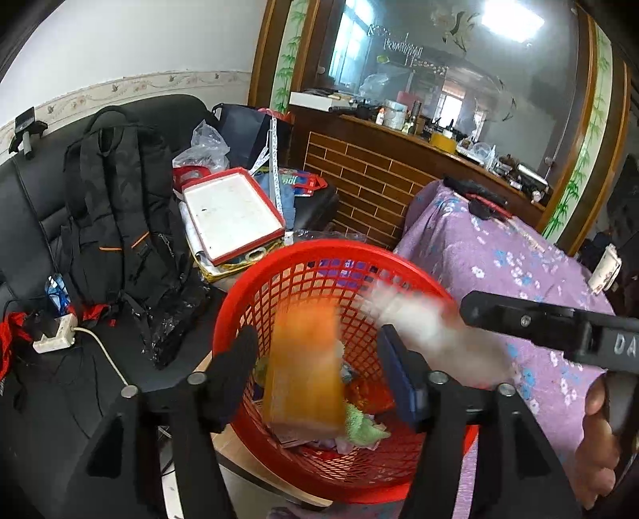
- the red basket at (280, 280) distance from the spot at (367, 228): 0.92 meters.
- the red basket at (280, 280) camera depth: 0.20 meters.
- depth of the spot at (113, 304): 0.45 meters.
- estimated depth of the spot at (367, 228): 1.07 meters.
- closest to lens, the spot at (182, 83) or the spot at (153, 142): The spot at (153, 142).
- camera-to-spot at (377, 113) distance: 0.83 meters.
